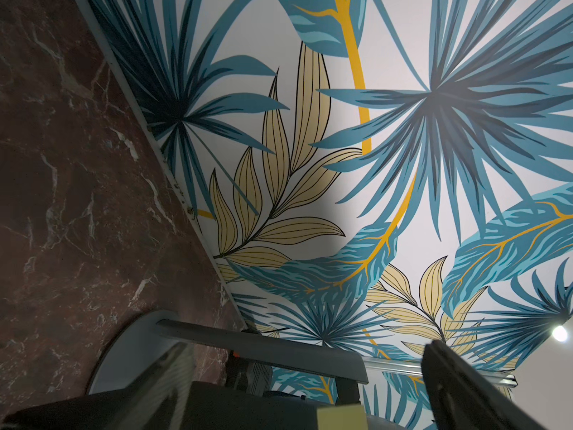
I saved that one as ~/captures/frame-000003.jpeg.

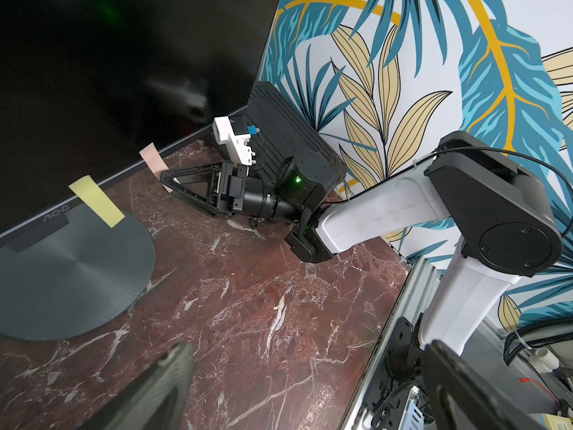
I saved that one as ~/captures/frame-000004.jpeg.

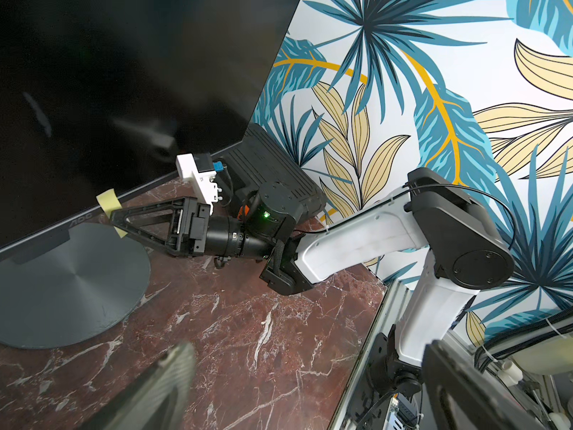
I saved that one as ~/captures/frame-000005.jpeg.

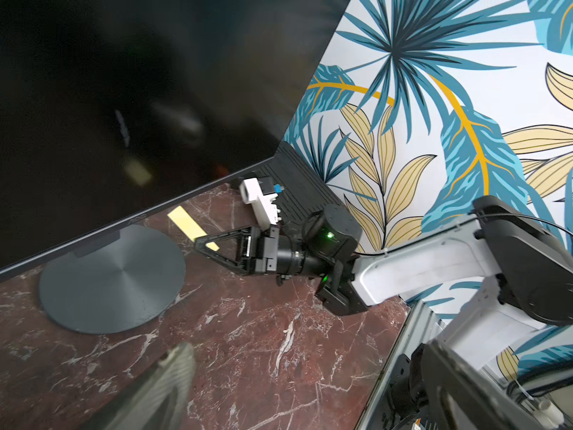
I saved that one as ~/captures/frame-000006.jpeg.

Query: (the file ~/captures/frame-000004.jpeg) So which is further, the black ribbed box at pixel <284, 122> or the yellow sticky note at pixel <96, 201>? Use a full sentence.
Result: When the black ribbed box at pixel <284, 122> and the yellow sticky note at pixel <96, 201> are compared by camera distance, the farther is the black ribbed box.
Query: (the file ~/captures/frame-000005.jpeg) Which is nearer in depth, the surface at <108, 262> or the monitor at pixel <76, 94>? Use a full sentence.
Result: Of the surface at <108, 262> and the monitor at pixel <76, 94>, the lower depth value goes to the monitor at pixel <76, 94>.
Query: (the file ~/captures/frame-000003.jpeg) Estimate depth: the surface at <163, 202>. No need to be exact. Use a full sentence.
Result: The distance from the camera to the surface at <163, 202> is 48 cm.
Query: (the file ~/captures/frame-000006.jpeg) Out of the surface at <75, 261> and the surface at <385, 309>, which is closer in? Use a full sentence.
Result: Checking the surface at <75, 261> against the surface at <385, 309>, the one with less depth is the surface at <75, 261>.
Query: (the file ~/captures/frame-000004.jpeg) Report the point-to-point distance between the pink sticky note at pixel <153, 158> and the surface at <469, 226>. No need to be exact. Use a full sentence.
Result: distance from the pink sticky note at pixel <153, 158> to the surface at <469, 226> is roughly 37 cm
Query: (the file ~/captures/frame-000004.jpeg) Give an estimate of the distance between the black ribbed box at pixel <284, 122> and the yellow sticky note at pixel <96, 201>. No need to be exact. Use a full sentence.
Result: In the real scene, the black ribbed box at pixel <284, 122> and the yellow sticky note at pixel <96, 201> are separated by 47 cm, point to point.
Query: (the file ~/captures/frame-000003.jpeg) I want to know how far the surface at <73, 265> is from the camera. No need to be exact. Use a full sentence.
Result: The camera is separated from the surface at <73, 265> by 33 cm.
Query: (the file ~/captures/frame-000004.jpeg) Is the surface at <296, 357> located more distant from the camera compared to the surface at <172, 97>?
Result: Yes
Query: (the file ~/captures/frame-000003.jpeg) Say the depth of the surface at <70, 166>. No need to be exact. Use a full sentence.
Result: Seen from the camera, the surface at <70, 166> lies at a depth of 33 cm.
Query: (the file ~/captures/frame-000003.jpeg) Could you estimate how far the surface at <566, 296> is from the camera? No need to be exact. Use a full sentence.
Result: Measured from the camera, the surface at <566, 296> is 53 cm away.
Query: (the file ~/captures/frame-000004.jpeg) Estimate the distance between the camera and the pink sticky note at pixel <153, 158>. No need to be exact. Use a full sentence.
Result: The camera sees the pink sticky note at pixel <153, 158> at a depth of 33 cm.
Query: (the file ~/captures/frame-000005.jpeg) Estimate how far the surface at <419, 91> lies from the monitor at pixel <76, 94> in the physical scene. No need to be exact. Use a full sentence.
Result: The surface at <419, 91> lies at a distance from the monitor at pixel <76, 94> of about 61 cm.
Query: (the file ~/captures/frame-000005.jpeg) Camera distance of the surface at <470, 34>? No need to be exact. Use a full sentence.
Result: The estimated depth of the surface at <470, 34> from the camera is 45 cm.
